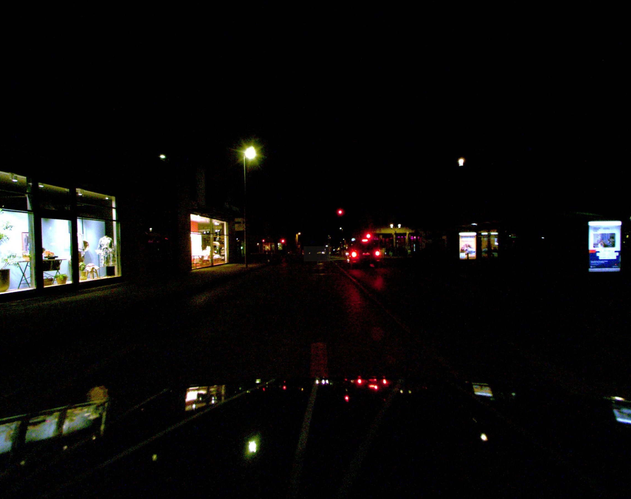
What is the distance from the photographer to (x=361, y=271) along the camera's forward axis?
1599 cm

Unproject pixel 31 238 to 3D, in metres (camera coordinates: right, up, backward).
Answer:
(-8.02, 0.30, -7.35)

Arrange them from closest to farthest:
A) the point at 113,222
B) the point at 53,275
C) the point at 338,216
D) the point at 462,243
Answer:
the point at 53,275, the point at 113,222, the point at 462,243, the point at 338,216

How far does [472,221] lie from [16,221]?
42.4 metres

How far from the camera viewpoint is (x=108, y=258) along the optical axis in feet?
33.2

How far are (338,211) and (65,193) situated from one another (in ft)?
91.9

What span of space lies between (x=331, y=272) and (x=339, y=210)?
19261 mm

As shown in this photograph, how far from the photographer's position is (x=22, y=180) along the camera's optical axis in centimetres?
720

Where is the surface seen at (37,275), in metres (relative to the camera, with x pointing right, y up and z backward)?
(-8.04, -0.77, -7.52)

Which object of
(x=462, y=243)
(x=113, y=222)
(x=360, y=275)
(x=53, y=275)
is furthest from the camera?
(x=462, y=243)

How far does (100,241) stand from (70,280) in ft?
6.05

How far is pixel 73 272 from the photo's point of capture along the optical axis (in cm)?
850

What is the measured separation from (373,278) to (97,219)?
42.1 ft

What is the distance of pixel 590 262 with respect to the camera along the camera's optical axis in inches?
359

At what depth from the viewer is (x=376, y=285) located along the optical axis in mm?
10252

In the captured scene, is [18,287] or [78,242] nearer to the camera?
[18,287]

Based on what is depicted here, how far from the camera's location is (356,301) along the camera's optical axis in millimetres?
7373

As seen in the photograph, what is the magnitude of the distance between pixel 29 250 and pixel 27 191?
2420 millimetres

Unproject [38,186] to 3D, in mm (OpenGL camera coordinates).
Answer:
(-8048, 1848, -7553)

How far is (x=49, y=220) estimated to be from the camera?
7818mm

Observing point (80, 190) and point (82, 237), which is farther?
point (82, 237)

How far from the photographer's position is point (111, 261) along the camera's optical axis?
10.2 m

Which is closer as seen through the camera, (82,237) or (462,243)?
(82,237)
